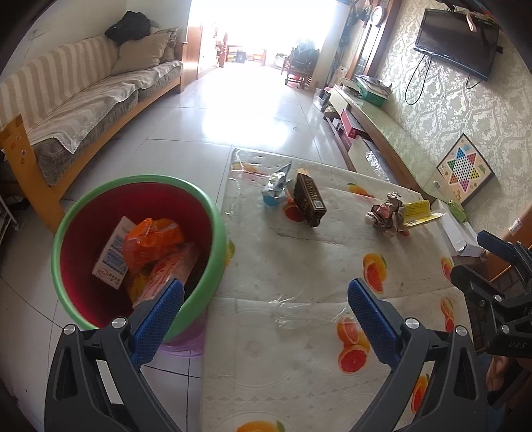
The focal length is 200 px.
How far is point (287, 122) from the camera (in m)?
1.61
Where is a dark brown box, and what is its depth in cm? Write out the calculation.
Location: (309, 199)
Endpoints: (296, 176), (320, 223)
Apparent size = sqrt((320 - 296)**2 + (223 - 176)**2) = 53 px
True size ~ 8.0 cm
Depth = focal length * true size / apparent size = 200 * 8.0 / 53 = 30.2 cm
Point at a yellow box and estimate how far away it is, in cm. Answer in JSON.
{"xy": [419, 213], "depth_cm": 34.4}
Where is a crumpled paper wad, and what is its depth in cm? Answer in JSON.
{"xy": [386, 213], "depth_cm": 30.9}
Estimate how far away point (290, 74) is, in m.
2.58
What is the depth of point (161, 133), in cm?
116.9
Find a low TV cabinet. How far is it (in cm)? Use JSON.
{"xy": [382, 123], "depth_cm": 104.3}
